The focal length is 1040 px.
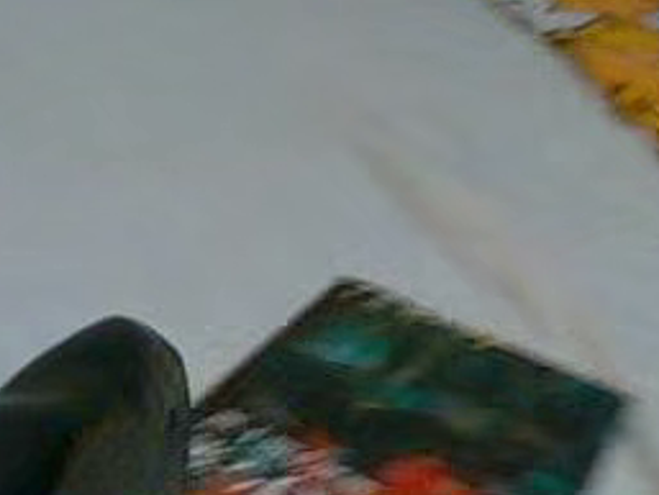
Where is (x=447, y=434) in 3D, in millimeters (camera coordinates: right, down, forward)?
(45, 71, 387)

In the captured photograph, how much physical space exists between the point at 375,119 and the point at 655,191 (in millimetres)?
195

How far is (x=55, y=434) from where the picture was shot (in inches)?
3.00

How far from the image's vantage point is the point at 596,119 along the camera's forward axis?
0.780 metres

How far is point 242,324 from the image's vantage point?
45.3cm

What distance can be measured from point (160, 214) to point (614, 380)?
9.66 inches

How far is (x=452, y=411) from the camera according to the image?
40.1 centimetres

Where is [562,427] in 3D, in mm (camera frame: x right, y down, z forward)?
(93, 72, 404)

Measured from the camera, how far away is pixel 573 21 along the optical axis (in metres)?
0.995

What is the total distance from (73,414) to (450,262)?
46.0 cm

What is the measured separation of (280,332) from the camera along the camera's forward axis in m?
0.437

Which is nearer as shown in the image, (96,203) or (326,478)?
(326,478)

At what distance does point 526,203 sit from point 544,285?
104 mm

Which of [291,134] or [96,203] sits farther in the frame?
[291,134]

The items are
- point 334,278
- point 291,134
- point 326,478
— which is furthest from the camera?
point 291,134

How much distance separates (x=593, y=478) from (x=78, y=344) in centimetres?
31.9

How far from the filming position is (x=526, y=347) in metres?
0.463

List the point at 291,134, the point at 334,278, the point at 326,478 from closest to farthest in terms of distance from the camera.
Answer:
the point at 326,478 < the point at 334,278 < the point at 291,134

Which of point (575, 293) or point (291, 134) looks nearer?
point (575, 293)

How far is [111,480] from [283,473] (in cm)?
27.8

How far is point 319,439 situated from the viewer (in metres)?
0.375

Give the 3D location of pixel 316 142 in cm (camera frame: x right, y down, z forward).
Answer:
(-0.7, -6.5, 66.0)

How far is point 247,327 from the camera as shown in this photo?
0.451m
